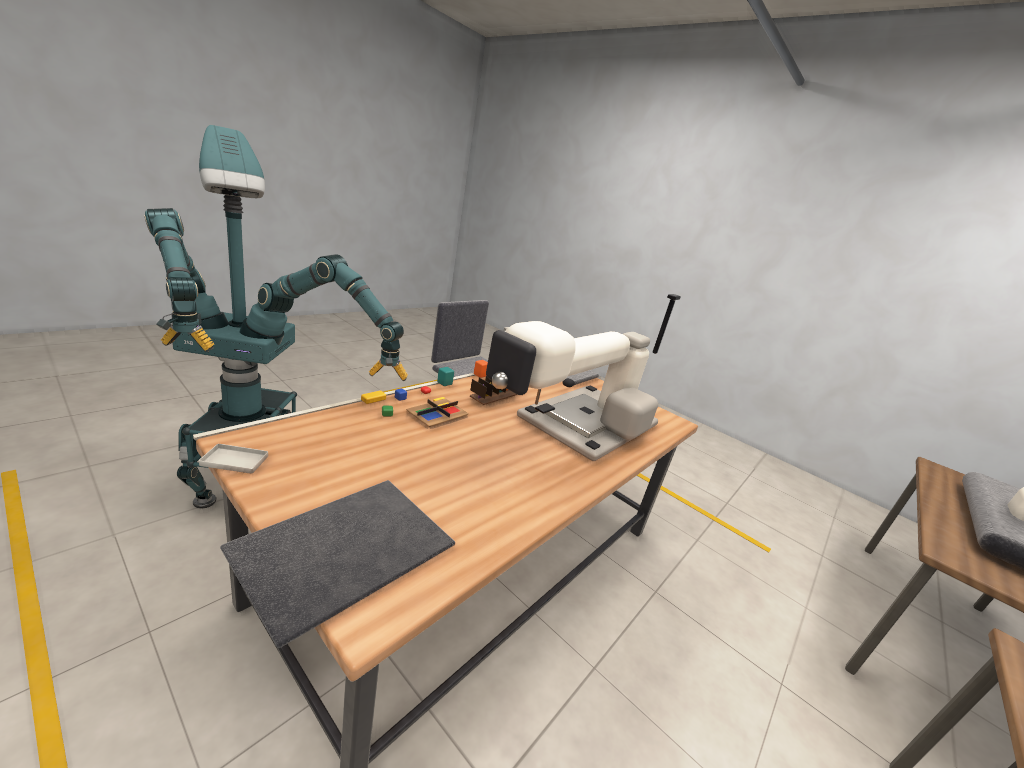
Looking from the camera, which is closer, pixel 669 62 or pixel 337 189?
pixel 669 62

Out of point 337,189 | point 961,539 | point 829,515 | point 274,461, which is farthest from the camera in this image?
point 337,189

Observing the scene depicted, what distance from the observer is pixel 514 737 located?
151.6cm

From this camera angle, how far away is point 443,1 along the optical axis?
4416 mm

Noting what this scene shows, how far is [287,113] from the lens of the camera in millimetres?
4063

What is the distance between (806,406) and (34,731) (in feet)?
15.340

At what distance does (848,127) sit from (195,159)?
17.036 feet

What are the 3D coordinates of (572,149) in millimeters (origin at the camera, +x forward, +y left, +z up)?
(4722, -654, 2533)

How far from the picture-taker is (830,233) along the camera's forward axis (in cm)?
340.0

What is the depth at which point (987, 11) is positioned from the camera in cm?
270.1

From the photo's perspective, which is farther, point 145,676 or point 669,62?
point 669,62

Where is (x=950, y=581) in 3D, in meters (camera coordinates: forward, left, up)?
(2.784, -2.793, -1.258)

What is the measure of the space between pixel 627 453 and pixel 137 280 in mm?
4324

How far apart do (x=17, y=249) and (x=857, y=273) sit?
624.7 cm

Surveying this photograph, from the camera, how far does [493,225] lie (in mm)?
5654

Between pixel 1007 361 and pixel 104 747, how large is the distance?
493.2cm

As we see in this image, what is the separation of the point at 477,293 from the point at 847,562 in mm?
4834

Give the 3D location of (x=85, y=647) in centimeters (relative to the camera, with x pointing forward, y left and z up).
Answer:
(151.4, 147.8, -91.3)

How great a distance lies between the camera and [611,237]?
4607 mm

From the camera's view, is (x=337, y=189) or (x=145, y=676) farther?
(x=337, y=189)

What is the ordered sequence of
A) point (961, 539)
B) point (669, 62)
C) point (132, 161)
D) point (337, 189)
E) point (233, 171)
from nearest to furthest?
point (233, 171) < point (961, 539) < point (132, 161) < point (669, 62) < point (337, 189)

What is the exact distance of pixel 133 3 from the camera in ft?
10.242

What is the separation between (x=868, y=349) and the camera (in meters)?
3.373
